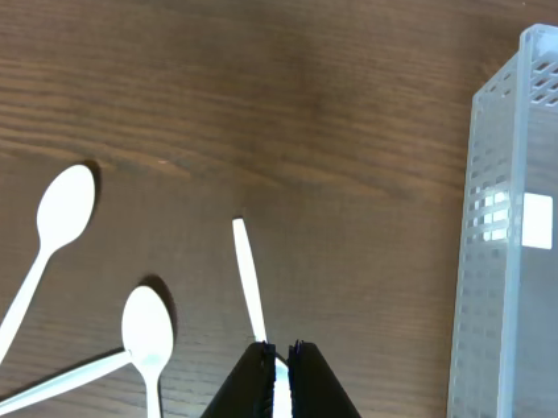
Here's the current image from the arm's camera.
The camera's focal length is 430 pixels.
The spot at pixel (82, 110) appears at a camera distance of 341 millimetres.
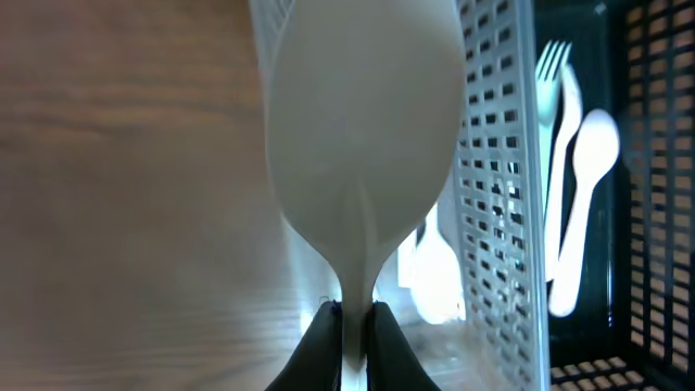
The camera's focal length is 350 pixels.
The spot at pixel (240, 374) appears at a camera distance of 273 millimetres.
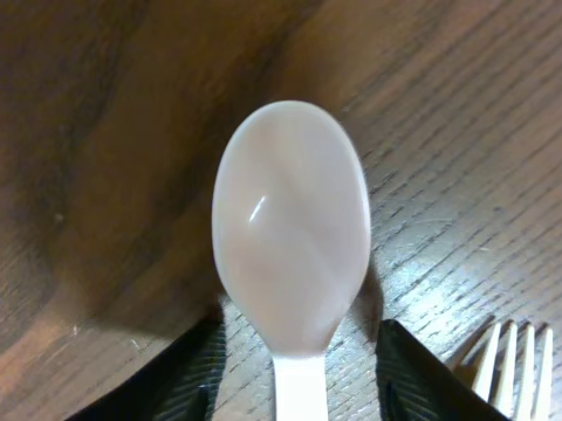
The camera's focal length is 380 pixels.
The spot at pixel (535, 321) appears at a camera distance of 99 millimetres.
